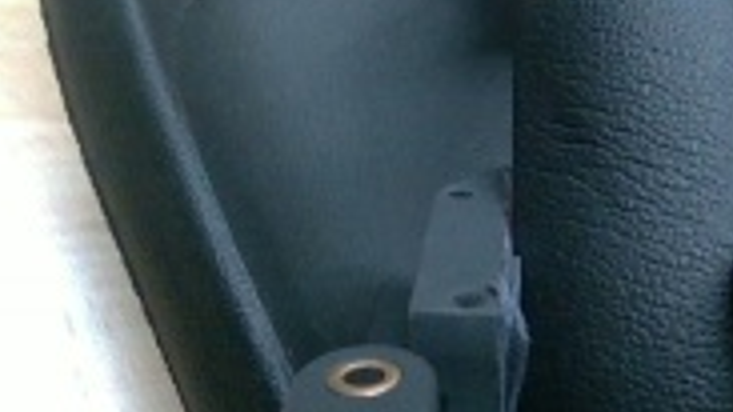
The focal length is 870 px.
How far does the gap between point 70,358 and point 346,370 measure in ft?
0.33

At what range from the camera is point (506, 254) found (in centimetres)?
8.2

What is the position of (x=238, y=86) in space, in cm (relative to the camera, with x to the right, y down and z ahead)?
(-1.6, -1.6, 12.1)

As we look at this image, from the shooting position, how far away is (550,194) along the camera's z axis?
82mm

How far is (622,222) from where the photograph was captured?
0.08 m

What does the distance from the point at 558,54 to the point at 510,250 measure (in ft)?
0.07

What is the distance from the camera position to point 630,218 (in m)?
0.08

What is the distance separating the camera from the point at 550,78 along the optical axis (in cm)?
8.4

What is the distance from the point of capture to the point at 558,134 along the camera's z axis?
8.3 cm

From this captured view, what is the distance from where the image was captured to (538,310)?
8.2 centimetres

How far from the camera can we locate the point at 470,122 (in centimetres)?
13.2

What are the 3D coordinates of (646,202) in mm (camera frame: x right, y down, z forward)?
(27, 0, 80)

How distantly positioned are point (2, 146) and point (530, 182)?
0.12 metres

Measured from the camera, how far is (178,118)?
0.326ft

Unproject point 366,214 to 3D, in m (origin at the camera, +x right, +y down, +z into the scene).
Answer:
(0.000, 0.001, 0.118)
